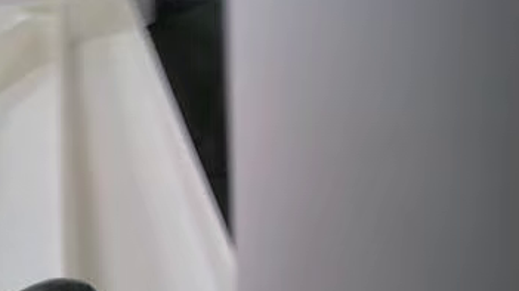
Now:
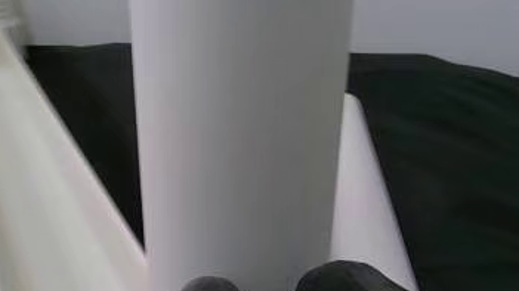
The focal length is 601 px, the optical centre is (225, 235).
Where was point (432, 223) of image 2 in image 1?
out of view
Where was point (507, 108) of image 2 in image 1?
out of view
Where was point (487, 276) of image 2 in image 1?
out of view
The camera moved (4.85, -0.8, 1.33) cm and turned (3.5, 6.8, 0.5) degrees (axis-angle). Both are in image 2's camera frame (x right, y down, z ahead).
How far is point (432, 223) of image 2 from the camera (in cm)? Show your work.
Match in image 1: out of view, so can't triangulate
Depth by eye: about 29.1 cm
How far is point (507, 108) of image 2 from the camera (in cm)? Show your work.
Match in image 1: out of view, so can't triangulate
Depth by eye: about 40.7 cm
